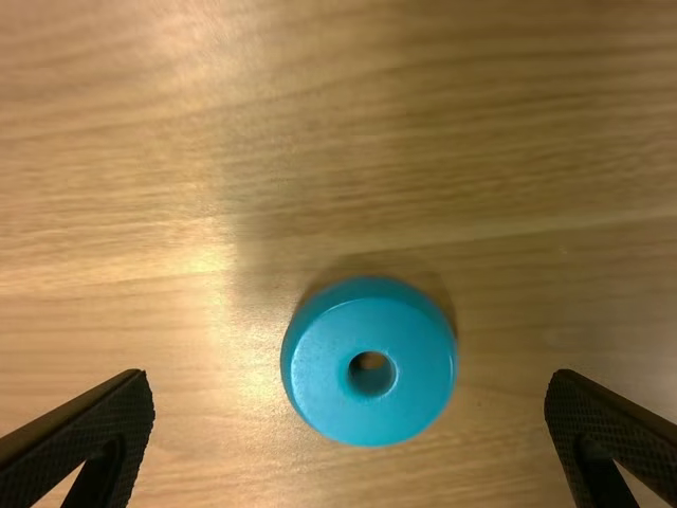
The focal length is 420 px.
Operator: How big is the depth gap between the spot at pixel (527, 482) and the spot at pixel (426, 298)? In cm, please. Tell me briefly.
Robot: 2.4 cm farther.
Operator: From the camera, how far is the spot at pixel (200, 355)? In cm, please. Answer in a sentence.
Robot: I'd estimate 16.0 cm.
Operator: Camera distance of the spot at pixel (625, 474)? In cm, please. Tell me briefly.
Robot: 16.9 cm, roughly.
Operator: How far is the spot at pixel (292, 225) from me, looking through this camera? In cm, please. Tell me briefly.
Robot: Somewhere near 14.9 cm.
